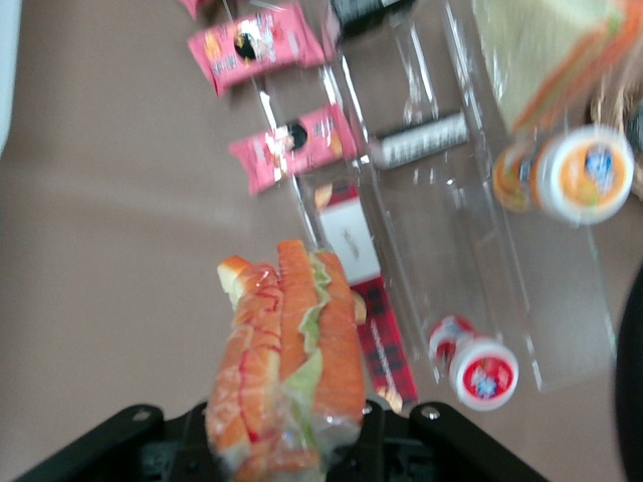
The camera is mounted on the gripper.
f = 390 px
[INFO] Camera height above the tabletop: 469mm.
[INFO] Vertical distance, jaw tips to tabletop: 324mm.
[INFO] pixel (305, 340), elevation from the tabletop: 353mm.
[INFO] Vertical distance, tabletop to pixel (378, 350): 112mm.
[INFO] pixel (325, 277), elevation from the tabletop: 317mm.
